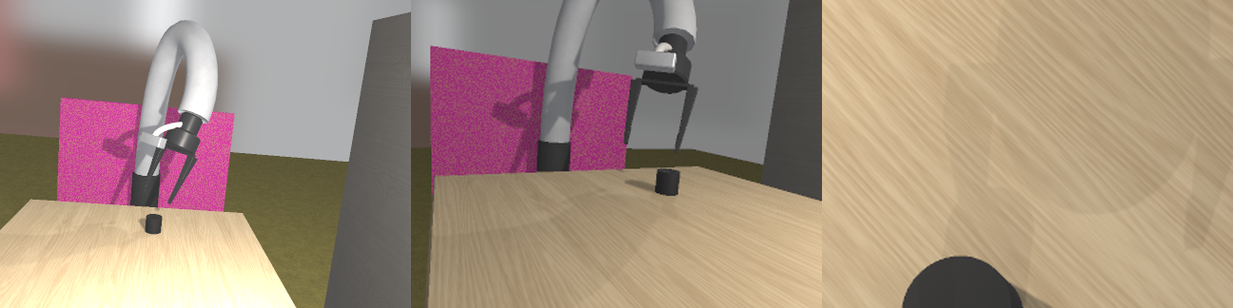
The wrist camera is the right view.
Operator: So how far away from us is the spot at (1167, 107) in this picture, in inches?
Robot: ~8.1 in
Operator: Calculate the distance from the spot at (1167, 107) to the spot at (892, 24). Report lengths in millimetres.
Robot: ~138 mm
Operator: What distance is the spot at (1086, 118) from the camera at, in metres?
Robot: ~0.208 m
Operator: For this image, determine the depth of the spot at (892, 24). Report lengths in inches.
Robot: ~9.4 in
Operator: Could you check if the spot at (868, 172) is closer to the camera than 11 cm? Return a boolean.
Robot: false
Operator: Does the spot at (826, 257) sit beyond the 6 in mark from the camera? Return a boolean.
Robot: true
